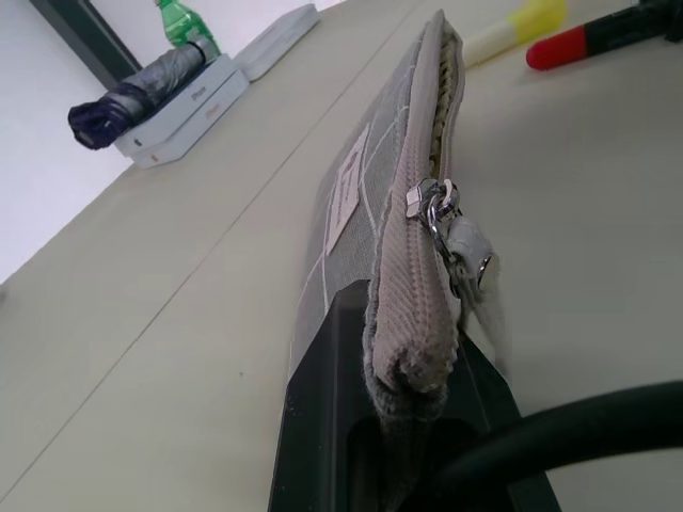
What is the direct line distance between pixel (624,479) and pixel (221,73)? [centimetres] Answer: 60.0 cm
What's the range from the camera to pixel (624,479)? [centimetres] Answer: 9.5 cm
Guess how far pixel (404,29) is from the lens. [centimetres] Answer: 43.7 cm
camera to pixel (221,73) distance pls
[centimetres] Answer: 56.3 cm
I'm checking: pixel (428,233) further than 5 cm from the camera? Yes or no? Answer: Yes
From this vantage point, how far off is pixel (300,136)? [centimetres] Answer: 37.1 cm
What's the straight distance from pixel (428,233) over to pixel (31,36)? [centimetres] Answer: 98.5 cm
